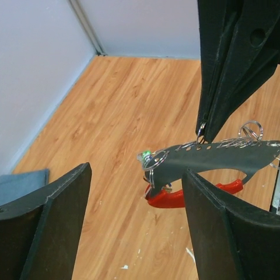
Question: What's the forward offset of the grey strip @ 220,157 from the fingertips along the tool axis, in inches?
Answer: 1.2

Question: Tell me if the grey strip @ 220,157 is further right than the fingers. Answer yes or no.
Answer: Yes.

